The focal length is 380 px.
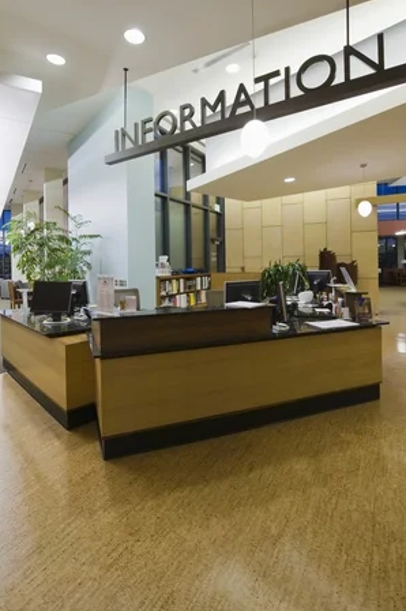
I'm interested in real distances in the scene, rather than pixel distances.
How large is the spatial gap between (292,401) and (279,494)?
1.20 metres

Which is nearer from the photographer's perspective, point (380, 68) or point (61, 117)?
point (380, 68)

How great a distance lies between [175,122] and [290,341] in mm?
2446

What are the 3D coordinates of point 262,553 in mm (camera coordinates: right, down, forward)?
(299, 1254, 2116)

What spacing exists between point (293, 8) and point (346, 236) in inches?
313

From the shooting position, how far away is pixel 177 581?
1932 millimetres

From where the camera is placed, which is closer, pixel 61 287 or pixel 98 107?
pixel 61 287

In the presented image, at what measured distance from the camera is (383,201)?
9.46 meters

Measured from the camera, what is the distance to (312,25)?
167 inches

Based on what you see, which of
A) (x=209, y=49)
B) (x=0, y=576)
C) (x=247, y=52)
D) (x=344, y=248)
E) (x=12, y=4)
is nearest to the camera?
(x=0, y=576)

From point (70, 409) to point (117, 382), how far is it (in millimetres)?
873

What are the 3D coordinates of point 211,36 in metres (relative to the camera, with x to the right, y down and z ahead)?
(0.08, -2.27, 3.01)

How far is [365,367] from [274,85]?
4.45 metres

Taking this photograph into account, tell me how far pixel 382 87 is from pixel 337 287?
2.88m

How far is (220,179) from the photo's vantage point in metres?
7.42

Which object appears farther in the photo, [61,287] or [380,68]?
[61,287]

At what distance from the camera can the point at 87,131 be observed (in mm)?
6734

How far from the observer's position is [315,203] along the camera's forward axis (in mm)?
10262

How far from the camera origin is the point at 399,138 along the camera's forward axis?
17.2ft

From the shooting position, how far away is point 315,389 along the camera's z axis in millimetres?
3835

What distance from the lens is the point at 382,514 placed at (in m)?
2.43

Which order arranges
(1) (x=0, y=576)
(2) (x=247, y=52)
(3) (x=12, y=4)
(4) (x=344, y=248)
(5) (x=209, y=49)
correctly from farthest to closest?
1. (4) (x=344, y=248)
2. (2) (x=247, y=52)
3. (5) (x=209, y=49)
4. (3) (x=12, y=4)
5. (1) (x=0, y=576)

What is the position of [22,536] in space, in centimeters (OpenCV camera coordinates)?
(-100, 126, 222)
